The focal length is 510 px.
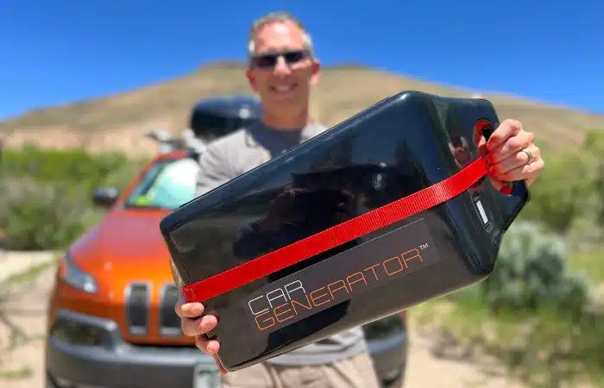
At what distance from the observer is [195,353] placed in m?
2.34

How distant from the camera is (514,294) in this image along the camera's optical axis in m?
5.19

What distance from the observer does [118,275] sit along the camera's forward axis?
252 cm

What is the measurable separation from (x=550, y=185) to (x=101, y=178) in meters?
12.3

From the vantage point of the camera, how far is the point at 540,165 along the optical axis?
1256mm

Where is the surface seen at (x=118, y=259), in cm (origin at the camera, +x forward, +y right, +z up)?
(264, -94, -33)

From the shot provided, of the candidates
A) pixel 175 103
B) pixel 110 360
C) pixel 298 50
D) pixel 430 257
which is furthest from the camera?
pixel 175 103

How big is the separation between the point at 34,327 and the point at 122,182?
7.14 m

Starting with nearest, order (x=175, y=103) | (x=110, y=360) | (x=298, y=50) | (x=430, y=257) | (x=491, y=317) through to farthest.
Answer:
(x=430, y=257), (x=298, y=50), (x=110, y=360), (x=491, y=317), (x=175, y=103)

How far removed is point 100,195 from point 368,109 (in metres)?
3.25

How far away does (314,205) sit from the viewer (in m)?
1.11

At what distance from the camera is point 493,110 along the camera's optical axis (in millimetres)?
1291

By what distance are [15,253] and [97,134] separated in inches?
2273

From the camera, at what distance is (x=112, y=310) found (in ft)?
7.93

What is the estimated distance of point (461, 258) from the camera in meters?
1.09

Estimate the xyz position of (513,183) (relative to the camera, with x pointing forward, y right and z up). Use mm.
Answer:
(1287, 530, 27)

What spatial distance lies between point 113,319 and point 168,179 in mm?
1478

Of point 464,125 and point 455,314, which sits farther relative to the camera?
point 455,314

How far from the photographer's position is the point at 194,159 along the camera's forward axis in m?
3.89

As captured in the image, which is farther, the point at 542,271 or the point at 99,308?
the point at 542,271

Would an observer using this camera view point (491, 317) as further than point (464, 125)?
Yes

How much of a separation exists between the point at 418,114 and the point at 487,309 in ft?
15.3

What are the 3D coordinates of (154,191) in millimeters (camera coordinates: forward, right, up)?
(3633, -1044, 15)
